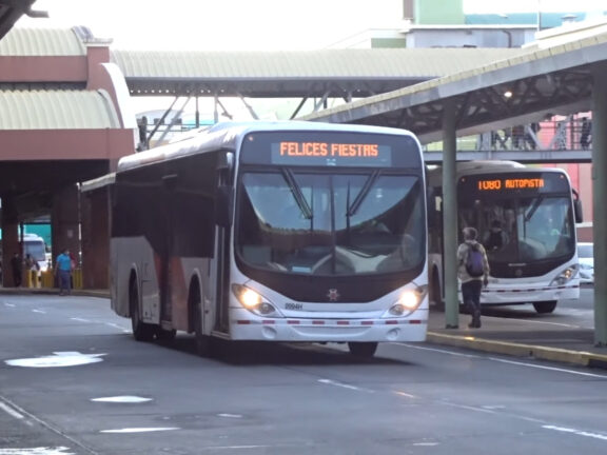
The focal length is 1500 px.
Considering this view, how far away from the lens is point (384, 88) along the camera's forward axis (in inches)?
2515

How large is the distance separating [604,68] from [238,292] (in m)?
6.33

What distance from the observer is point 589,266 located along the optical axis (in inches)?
2137

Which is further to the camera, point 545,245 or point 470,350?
point 545,245

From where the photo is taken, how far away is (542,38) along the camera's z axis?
63.1 metres

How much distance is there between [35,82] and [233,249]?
146 ft

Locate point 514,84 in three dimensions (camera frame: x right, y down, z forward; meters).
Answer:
(3.40, -2.30, 24.07)

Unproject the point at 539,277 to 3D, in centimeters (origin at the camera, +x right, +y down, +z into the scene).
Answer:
(492, 105, 3123)

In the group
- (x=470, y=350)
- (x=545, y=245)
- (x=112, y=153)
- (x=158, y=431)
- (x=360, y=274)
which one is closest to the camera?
(x=158, y=431)

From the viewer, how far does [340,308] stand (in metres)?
19.1

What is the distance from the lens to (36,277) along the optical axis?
71.0m

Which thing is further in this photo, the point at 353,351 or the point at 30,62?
the point at 30,62

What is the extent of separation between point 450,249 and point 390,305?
748 centimetres

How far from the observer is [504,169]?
1266 inches

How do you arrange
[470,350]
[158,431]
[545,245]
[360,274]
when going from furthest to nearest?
[545,245] → [470,350] → [360,274] → [158,431]

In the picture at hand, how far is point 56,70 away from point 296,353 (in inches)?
1646

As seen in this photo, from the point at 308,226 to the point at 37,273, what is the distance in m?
53.7

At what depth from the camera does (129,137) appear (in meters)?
54.2

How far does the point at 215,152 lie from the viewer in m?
19.9

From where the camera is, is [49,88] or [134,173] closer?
[134,173]

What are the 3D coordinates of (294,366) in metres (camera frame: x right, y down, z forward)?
(-0.12, 1.81, 19.65)

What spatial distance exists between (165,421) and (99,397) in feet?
8.12

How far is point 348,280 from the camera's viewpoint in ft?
62.7
